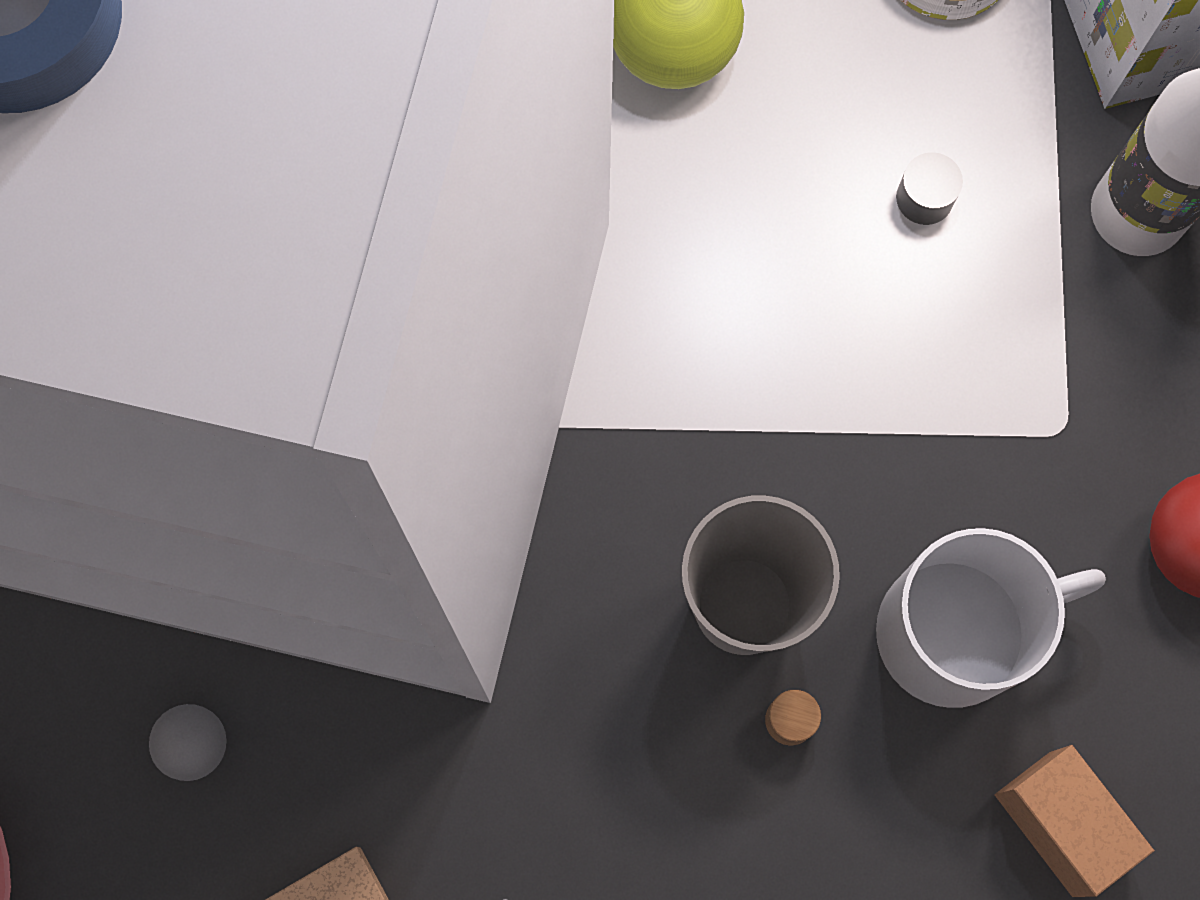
Taking depth into account, what's the distance between the cylinder at column 793, row 717 and the ball at column 187, row 742?

The distance separating the cylinder at column 793, row 717 and the ball at column 187, row 742 is roughly 13.3 inches.

Quick check: how far is the spot at pixel column 225, row 258 from the box at column 1074, row 823?

Between the spot at pixel column 225, row 258 and the box at column 1074, row 823, the distance is 26.5 inches.

What distance separates the box at column 1074, row 823 from the camera?

Measured from the camera, the box at column 1074, row 823 is 39.8 inches away.

In this picture, how far from the camera is the spot at pixel column 1189, row 16?

The depth of the spot at pixel column 1189, row 16 is 41.5 inches.

